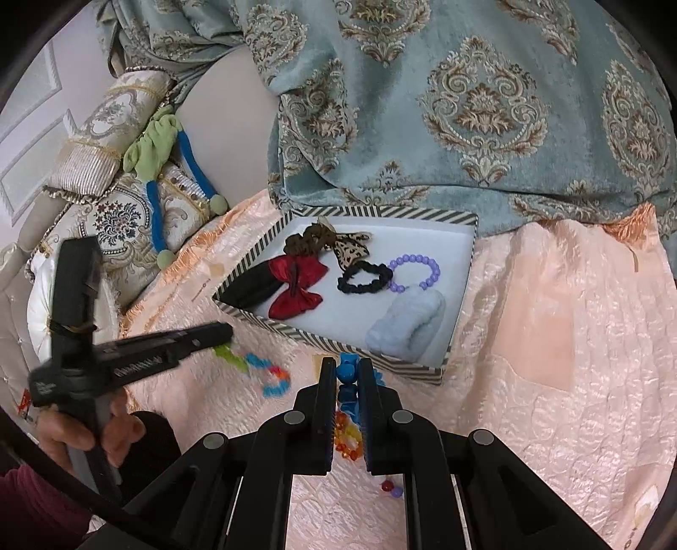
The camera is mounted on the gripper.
1. Quick one: depth of the spot at (359,212)? [inches] A rough figure will do. Digits only.
16
2. Depth reading at the spot at (442,406)? [inches] A rough figure will do. Digits only.
8
3. I want to know how far the spot at (209,213) is from the camera. [inches] A rough figure will do. Digits only.
31
4. What depth would a depth sensor at the camera report for the spot at (282,111)? [inches] A rough figure will do. Digits only.
17
5. the depth at the spot at (477,263)? [inches] A rough figure will do. Digits only.
11
6. the depth at the spot at (467,232)? [inches] A rough figure will do. Digits only.
13
